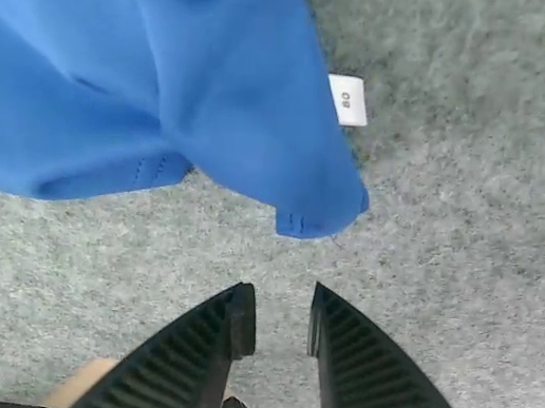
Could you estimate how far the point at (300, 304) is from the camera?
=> 21.5cm.
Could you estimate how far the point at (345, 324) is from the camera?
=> 11.4cm.
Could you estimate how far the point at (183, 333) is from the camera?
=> 10.8cm.
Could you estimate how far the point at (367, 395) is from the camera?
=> 8.9cm.
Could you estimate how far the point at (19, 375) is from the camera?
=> 25.9cm.
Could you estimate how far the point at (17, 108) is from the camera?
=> 16.8cm.
